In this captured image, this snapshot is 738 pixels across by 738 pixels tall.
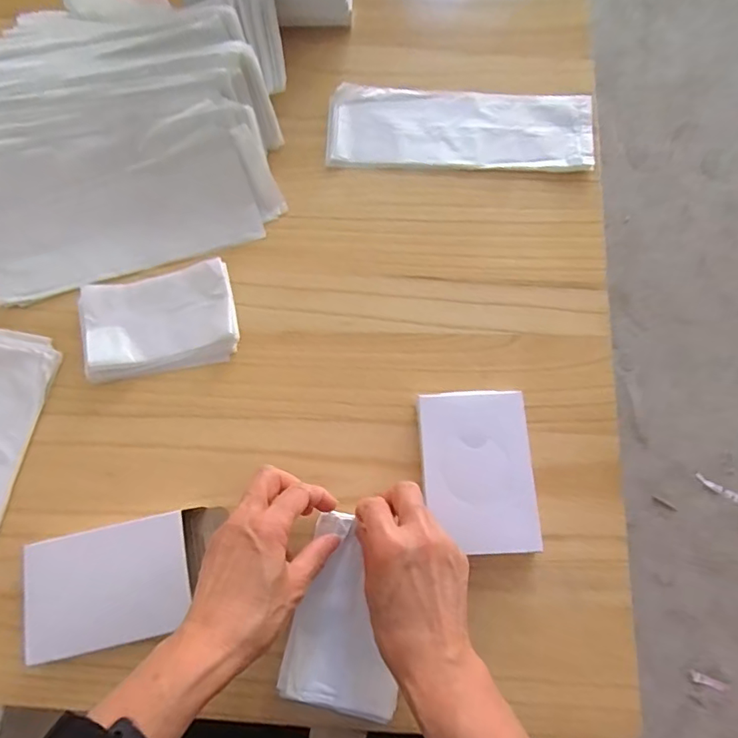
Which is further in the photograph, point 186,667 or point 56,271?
point 56,271

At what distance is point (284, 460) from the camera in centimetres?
43.4

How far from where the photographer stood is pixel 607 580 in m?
0.397

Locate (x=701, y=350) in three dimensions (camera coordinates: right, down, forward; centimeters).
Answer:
(59.0, -3.3, 92.8)

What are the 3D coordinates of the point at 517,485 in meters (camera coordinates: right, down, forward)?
(0.114, 0.090, 0.403)

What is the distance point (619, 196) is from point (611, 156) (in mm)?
86

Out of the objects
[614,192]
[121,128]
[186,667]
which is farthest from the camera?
[614,192]

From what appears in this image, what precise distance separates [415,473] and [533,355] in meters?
0.145

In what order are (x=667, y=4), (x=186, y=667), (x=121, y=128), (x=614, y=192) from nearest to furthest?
(x=186, y=667) → (x=121, y=128) → (x=614, y=192) → (x=667, y=4)

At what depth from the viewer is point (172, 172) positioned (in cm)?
47.8

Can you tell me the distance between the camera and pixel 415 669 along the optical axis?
0.997 feet

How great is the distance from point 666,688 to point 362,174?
85.2 cm

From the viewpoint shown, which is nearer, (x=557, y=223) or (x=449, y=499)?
(x=449, y=499)

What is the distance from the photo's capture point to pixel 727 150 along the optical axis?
103.8 cm

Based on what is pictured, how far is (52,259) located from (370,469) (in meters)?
0.344

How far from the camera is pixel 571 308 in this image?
45.6cm

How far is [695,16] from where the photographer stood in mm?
1125

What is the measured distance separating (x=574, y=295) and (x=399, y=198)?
18.4 centimetres

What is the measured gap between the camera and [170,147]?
46.8cm

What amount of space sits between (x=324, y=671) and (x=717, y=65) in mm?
1356

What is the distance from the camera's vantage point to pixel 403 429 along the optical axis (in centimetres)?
43.4

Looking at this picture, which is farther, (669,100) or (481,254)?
(669,100)

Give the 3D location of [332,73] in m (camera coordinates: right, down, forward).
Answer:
(-0.038, -0.301, 0.533)
